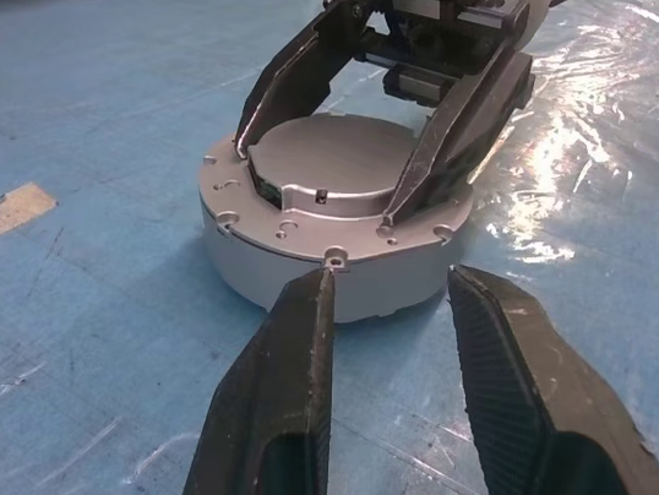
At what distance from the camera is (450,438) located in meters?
0.135

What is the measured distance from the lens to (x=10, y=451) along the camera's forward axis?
0.408ft

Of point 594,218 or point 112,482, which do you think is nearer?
point 112,482

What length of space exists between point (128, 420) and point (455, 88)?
0.134m

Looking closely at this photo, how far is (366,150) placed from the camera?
160 mm

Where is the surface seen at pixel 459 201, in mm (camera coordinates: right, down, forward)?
(41, -14, 154)

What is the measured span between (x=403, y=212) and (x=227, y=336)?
6.8 centimetres

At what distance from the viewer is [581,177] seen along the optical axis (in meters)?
0.256

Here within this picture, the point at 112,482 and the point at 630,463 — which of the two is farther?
the point at 112,482

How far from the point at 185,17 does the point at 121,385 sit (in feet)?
1.261

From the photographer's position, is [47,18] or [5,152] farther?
[47,18]

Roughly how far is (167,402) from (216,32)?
1.150 ft

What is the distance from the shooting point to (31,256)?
7.07 inches

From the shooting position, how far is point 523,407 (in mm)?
63

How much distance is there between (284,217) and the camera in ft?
0.473

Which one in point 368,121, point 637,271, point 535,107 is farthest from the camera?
point 535,107

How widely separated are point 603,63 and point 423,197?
374 mm

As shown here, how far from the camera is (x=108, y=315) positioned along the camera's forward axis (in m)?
0.160

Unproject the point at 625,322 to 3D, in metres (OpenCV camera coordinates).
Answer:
(0.108, 0.028, 0.175)

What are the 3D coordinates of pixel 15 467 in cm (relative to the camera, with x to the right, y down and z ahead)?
(-7.8, 5.5, 12.1)

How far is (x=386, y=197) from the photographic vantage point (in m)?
0.143

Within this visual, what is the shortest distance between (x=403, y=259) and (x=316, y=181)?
35 mm

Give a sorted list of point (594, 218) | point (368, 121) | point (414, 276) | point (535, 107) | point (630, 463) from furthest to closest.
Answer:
1. point (535, 107)
2. point (594, 218)
3. point (368, 121)
4. point (414, 276)
5. point (630, 463)
